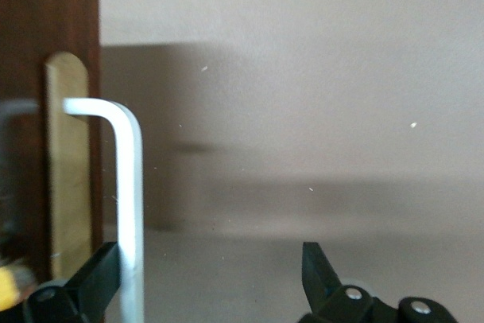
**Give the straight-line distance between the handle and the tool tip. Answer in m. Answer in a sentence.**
It's 0.082 meters.

